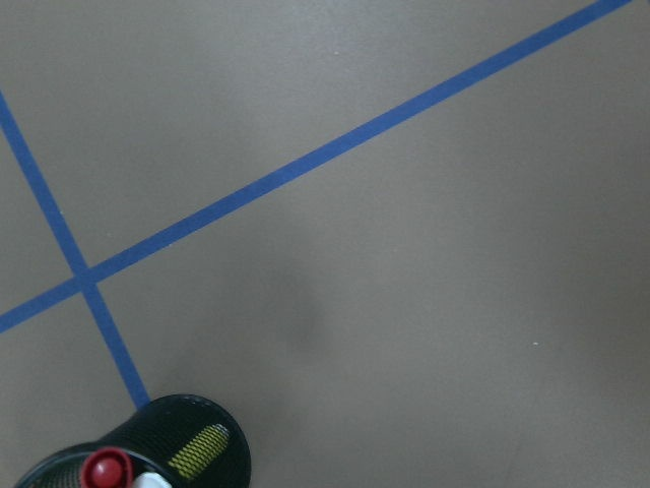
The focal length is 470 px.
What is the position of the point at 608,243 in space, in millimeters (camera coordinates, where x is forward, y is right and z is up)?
(275, 167, -1)

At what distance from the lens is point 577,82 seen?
28.3 centimetres

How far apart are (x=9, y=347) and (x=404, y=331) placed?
9.48 inches

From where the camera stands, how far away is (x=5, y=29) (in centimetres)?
30.2

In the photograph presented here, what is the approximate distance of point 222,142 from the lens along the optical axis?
0.290 metres

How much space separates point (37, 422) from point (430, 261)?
25.6cm

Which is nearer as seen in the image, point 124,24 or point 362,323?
point 362,323

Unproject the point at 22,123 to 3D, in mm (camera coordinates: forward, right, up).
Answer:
(296, -192, 75)

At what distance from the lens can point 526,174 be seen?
280mm

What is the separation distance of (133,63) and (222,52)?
0.057m

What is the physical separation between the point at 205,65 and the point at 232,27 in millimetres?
29

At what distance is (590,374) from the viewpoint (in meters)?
0.270

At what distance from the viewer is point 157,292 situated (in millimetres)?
285

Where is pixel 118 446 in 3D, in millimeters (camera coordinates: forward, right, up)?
(186, -82, -81)

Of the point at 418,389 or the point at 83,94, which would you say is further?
the point at 83,94

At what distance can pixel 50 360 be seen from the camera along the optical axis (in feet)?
0.933

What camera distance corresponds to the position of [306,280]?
0.923 ft

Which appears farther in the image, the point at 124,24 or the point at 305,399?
the point at 124,24

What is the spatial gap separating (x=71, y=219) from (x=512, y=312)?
0.896 feet

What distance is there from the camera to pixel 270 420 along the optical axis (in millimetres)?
276

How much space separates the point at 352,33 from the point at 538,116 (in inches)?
4.89
